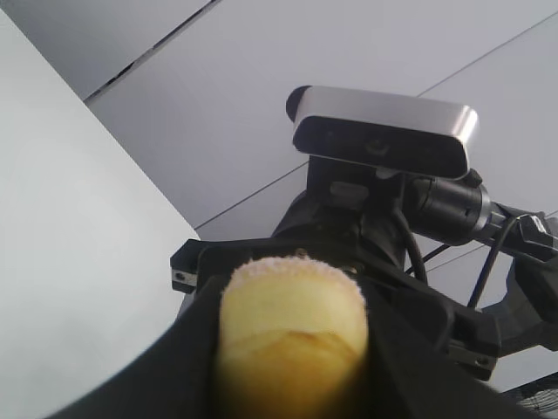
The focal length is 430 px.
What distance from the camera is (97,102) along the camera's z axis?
81.6cm

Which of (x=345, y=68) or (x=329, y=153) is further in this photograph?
(x=345, y=68)

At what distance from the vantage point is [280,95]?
813mm

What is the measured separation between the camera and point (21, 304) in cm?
40.3

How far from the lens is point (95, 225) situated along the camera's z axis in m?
0.54

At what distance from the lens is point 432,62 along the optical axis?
0.78 metres

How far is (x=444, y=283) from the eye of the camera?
1.01m

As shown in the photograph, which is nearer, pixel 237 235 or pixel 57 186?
pixel 57 186

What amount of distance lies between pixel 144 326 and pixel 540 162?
31.44 inches

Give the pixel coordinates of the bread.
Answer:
(293, 323)

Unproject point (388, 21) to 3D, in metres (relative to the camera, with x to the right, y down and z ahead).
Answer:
(0.188, -0.301, 0.747)

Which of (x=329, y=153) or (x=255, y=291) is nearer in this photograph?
(x=255, y=291)

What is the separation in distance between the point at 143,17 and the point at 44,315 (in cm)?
53.6

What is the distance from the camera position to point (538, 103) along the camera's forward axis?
0.81 metres

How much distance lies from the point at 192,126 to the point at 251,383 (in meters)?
0.80

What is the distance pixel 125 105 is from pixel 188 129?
0.404 ft

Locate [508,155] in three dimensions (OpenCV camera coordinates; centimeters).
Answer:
(45.7, -7.9, 86.4)

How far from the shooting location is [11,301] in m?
0.40
